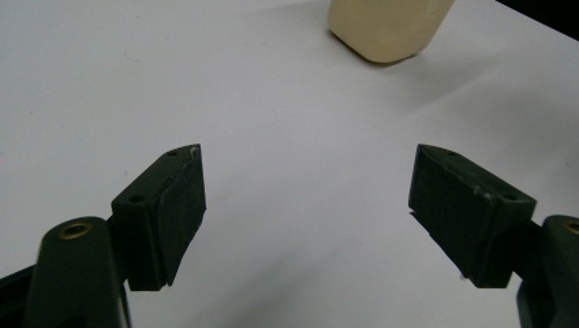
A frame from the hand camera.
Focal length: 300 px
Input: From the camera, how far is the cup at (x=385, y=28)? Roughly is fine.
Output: 24 cm.
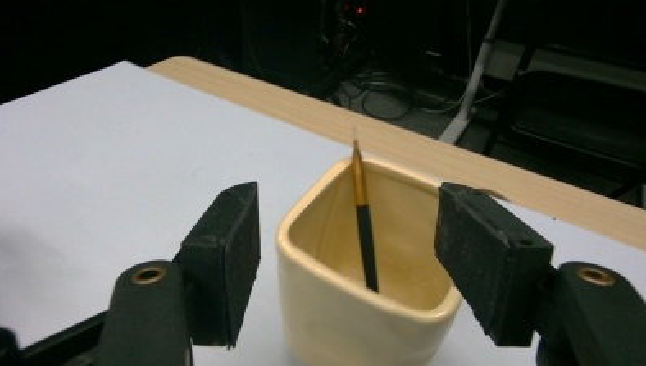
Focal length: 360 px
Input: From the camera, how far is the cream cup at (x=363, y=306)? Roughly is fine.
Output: 14 cm.
